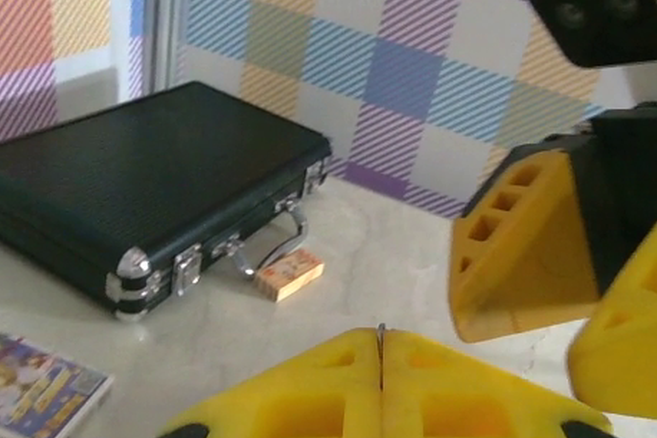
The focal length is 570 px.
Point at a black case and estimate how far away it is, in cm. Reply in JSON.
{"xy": [124, 198], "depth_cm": 44.7}
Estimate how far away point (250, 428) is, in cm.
6.4
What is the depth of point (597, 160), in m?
0.18
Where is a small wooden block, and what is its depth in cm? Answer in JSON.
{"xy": [300, 267], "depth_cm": 50.4}
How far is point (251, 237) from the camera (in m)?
0.55
